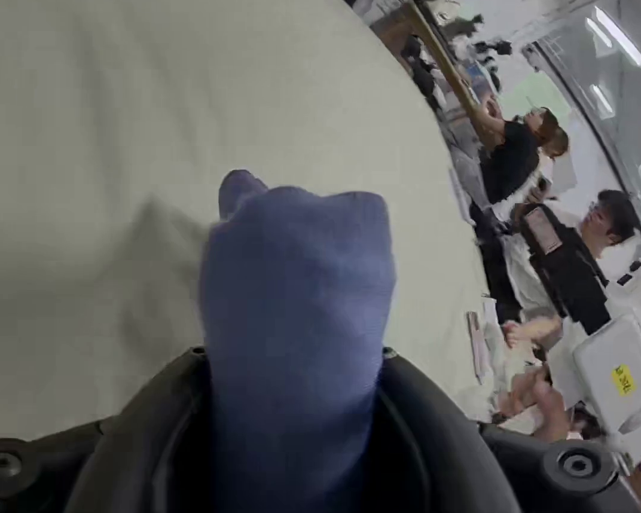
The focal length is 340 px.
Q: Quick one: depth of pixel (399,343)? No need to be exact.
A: From the viewpoint of this photo, pixel (399,343) is 450 mm away.
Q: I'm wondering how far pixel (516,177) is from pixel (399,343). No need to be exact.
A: distance from pixel (399,343) to pixel (516,177) is roughly 1596 mm
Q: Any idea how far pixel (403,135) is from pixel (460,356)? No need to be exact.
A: The estimated distance from pixel (460,356) to pixel (403,135) is 518 mm.
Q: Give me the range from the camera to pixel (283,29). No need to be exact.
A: Measured from the camera, pixel (283,29) is 424 mm away.
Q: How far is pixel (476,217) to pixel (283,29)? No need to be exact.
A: As the crow flies, pixel (476,217) to pixel (283,29) is 1232 mm.
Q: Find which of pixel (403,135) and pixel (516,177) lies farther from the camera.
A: Between pixel (403,135) and pixel (516,177), the object deeper in the scene is pixel (516,177).
